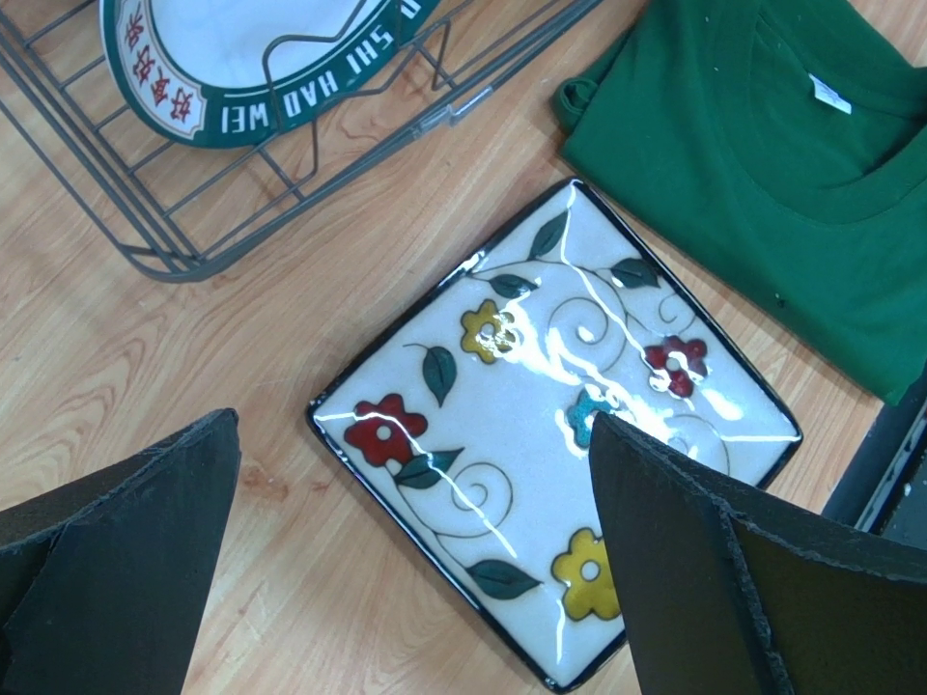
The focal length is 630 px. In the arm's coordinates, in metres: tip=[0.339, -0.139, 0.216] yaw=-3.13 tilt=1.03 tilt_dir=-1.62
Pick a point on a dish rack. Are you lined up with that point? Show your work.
Dish rack: at (182, 204)
Going straight down, the gripper lands at: (381, 440)
Offset right in the image ~ -0.113 m
Offset up in the image ~ 0.129 m
Image right, in the arm's axes = (cos(yaw), sin(yaw)) = (cos(-3.13), sin(-3.13)) = (-1.000, -0.012)
Image up, in the arm's axes = (-sin(yaw), cos(yaw)) = (0.012, -1.000)
Move = offset right * image right + offset up * image up = -0.113 * (-1.000, -0.012) + 0.129 * (0.012, -1.000) = (0.115, -0.128) m
New position = tip + move = (0.339, -0.139) + (0.115, -0.128) = (0.454, -0.267) m
Distance to move = sqrt(0.115**2 + (-0.128)**2) = 0.172 m
Lined up (within 0.02 m)? 0.172 >= 0.02, so no
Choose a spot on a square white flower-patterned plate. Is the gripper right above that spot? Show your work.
Square white flower-patterned plate: at (560, 331)
Going straight down, the gripper lands at: (381, 440)
Offset right in the image ~ 0.103 m
Offset up in the image ~ 0.064 m
Image right, in the arm's axes = (cos(yaw), sin(yaw)) = (cos(-3.13), sin(-3.13)) = (-1.000, -0.012)
Image up, in the arm's axes = (-sin(yaw), cos(yaw)) = (0.012, -1.000)
Move = offset right * image right + offset up * image up = 0.103 * (-1.000, -0.012) + 0.064 * (0.012, -1.000) = (-0.102, -0.065) m
New position = tip + move = (0.339, -0.139) + (-0.102, -0.065) = (0.237, -0.204) m
Distance to move = sqrt((-0.102)**2 + (-0.065)**2) = 0.121 m
Lined up (within 0.02 m)? 0.121 >= 0.02, so no
